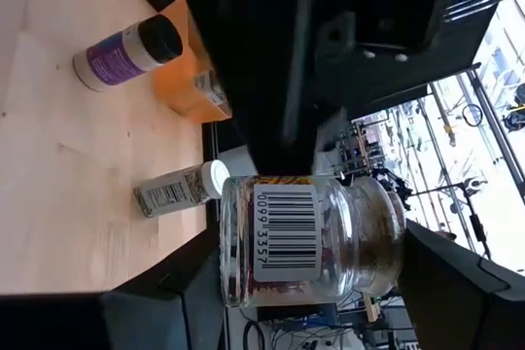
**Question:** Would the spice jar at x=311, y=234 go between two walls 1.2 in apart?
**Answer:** no

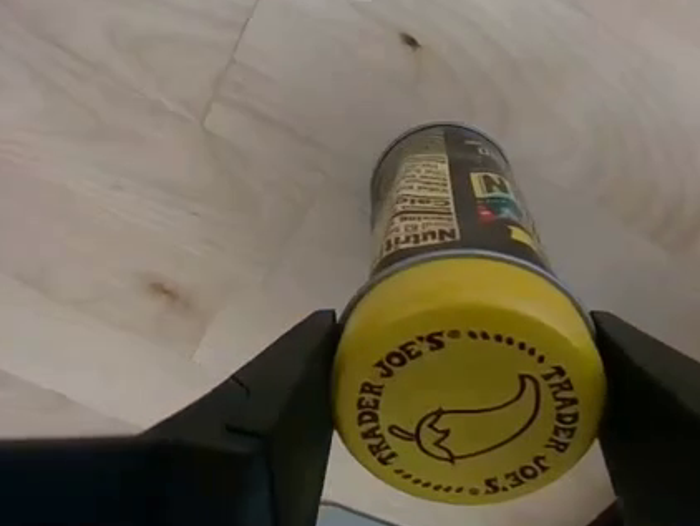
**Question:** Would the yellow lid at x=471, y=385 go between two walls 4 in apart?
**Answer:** yes

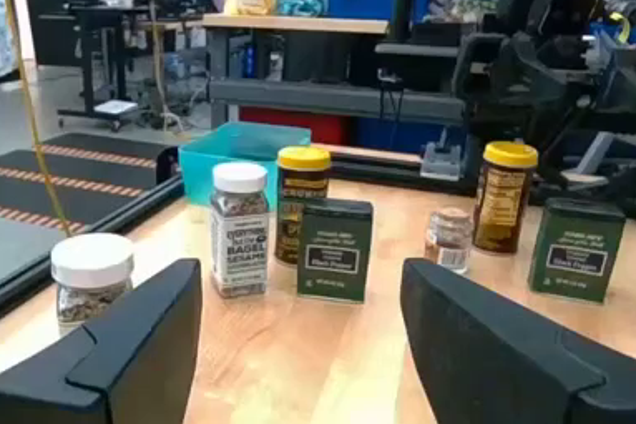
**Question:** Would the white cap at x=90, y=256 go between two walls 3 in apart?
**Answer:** yes

